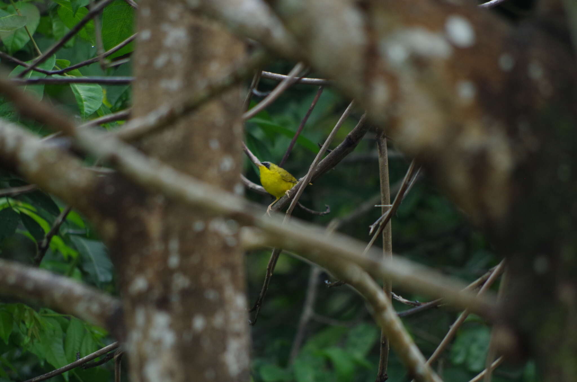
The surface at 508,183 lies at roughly eighty centimetres from the camera.
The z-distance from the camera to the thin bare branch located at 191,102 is eighty-two centimetres.
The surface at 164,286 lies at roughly eighty-six centimetres from the camera.
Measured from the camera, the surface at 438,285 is seventy-nine centimetres away.
